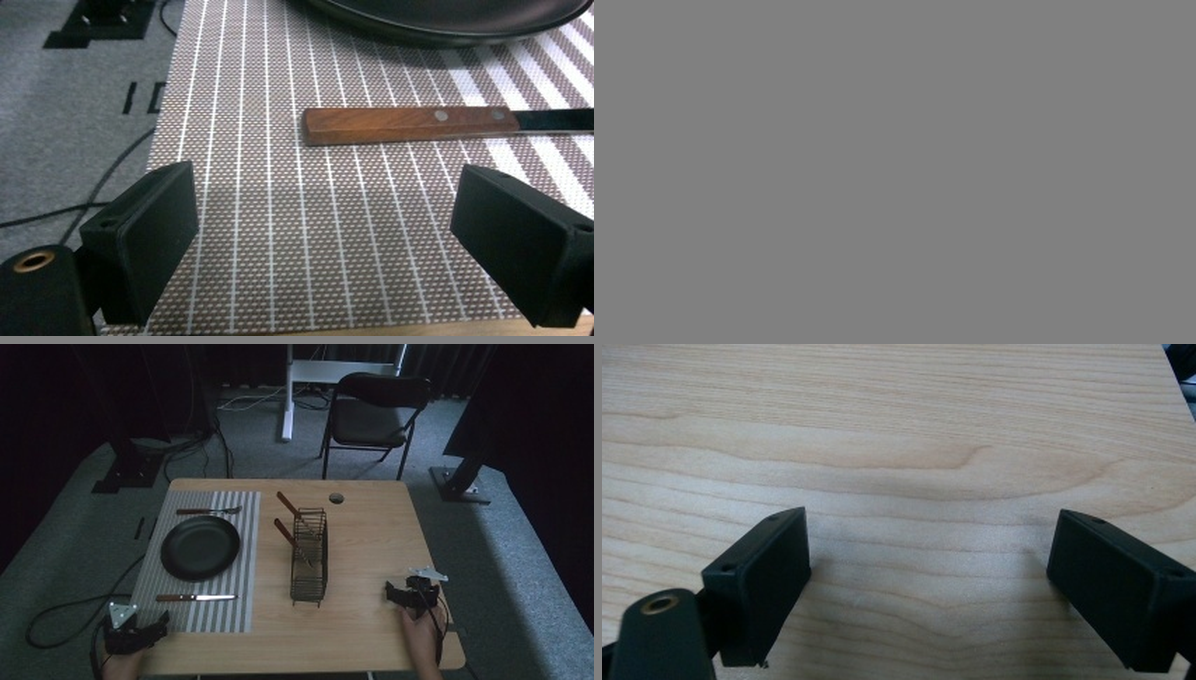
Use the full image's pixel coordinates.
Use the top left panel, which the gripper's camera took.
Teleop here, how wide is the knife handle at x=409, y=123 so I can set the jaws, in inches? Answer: 0.6 in.
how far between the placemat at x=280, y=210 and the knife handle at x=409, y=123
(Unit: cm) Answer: 6.9 cm.
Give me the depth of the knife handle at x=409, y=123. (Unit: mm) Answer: 135 mm.
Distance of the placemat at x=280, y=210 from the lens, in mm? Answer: 123 mm.
